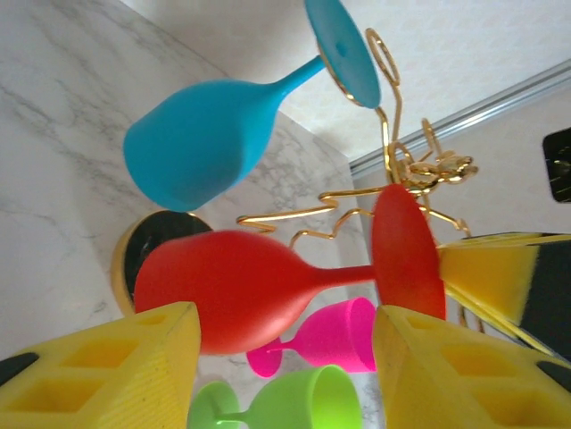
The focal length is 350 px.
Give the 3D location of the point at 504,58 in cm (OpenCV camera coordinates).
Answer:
(43.6, -30.5, 68.4)

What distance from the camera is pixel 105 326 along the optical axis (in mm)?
76

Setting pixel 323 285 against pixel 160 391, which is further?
pixel 323 285

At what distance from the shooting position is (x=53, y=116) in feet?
1.202

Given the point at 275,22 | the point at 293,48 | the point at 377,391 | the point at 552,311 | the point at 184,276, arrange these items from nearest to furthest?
the point at 552,311, the point at 184,276, the point at 275,22, the point at 293,48, the point at 377,391

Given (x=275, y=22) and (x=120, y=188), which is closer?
(x=120, y=188)

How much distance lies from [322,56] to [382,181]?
82.2cm

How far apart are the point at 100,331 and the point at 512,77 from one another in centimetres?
90.7

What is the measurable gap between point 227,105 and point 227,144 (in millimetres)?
25

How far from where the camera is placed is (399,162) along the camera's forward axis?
0.256 m

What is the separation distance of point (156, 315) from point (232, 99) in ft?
0.557

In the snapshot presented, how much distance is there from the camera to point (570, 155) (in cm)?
19.8

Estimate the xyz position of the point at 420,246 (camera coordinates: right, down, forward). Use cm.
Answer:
(6.1, 1.5, 15.6)

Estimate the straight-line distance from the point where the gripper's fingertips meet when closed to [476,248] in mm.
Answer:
108

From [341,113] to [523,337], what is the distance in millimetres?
699

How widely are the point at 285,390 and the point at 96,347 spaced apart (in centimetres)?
27.9

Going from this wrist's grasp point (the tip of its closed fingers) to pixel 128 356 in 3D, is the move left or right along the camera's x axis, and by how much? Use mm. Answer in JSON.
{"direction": "left", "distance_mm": 32}

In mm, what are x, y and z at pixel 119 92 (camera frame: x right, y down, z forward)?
(-210, -154, 443)

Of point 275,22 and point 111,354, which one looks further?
point 275,22

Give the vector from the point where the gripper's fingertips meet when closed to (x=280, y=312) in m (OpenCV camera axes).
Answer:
(-0.003, 0.023, 0.090)

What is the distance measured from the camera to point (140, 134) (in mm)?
240

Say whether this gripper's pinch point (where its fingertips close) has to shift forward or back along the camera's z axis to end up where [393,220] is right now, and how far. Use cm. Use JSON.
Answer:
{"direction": "forward", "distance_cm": 5.3}

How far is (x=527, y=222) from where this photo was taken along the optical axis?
2.360ft

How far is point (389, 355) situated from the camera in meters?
0.082

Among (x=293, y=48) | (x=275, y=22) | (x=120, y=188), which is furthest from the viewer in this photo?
(x=293, y=48)

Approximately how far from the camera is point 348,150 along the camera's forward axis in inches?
37.12

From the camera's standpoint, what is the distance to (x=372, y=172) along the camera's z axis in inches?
38.66
